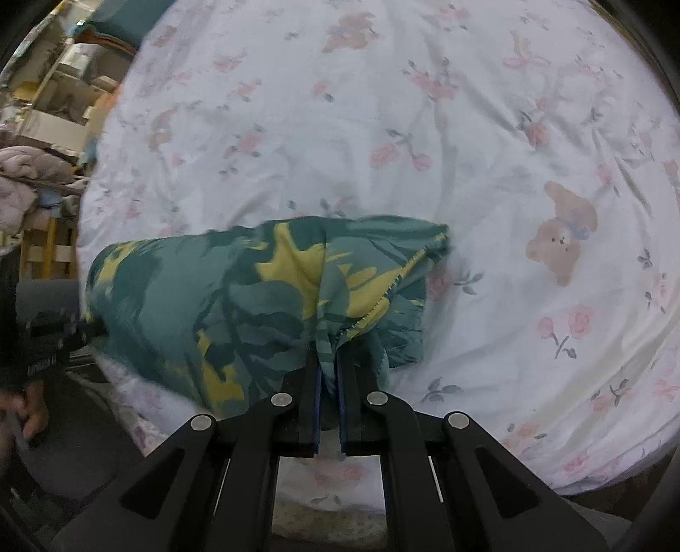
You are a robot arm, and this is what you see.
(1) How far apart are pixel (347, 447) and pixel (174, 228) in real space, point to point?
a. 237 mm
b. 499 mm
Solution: a
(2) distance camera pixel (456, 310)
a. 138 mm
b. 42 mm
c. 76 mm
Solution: a
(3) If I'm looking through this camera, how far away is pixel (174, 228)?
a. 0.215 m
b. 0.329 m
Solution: a
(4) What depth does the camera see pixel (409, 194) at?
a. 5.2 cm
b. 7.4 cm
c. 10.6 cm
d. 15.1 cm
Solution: d
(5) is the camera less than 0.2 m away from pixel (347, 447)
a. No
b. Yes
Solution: b
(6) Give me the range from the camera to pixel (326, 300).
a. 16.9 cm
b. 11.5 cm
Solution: b
